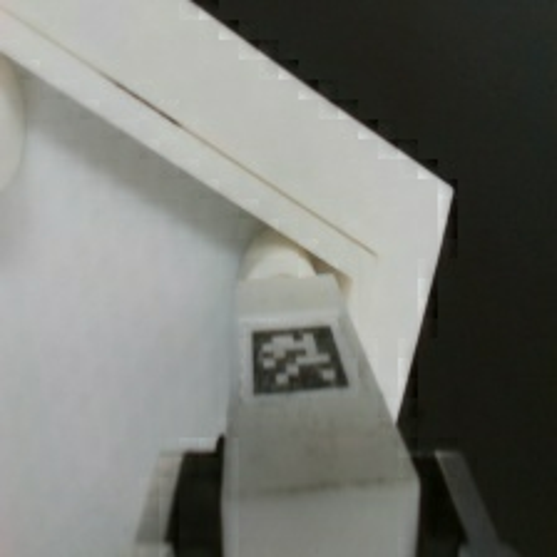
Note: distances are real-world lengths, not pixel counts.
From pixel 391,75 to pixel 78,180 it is 12.0cm.
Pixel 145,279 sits 15.2cm from the camera.
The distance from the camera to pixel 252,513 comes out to 6.1cm.
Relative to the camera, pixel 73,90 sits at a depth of 11.8cm.
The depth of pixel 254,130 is 12.3cm.
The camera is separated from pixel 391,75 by 15.3cm.
